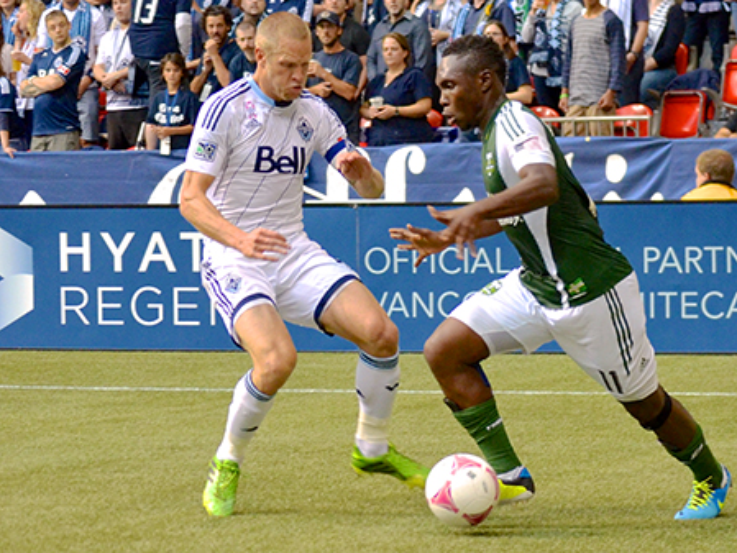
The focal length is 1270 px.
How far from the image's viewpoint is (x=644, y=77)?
46.3 ft

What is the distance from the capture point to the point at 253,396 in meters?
5.28

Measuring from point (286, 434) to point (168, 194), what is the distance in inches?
259

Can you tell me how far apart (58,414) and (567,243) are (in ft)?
13.9

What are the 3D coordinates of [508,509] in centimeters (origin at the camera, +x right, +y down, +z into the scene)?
(58, 97, 529)

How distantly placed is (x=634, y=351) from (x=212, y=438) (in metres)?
3.00

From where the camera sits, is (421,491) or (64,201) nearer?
(421,491)

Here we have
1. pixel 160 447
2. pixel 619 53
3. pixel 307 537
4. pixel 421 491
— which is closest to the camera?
pixel 307 537

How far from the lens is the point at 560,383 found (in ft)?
29.9

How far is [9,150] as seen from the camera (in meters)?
14.2

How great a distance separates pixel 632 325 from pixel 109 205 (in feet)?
22.1

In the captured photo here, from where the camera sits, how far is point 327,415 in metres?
7.84

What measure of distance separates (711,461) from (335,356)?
5672 mm

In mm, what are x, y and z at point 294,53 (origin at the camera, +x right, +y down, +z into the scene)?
(-306, -925, 5271)

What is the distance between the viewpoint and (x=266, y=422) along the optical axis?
7631 millimetres

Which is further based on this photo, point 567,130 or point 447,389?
point 567,130

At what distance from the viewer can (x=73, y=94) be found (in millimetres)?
14517

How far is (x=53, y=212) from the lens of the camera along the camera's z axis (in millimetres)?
10846

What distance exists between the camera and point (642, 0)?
1341 centimetres

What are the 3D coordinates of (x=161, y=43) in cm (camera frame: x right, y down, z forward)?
(-235, -265, 1439)

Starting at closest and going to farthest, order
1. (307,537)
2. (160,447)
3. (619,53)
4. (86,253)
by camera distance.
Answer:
1. (307,537)
2. (160,447)
3. (86,253)
4. (619,53)

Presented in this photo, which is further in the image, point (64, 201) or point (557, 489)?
point (64, 201)

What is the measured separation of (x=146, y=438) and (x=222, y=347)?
11.9 ft
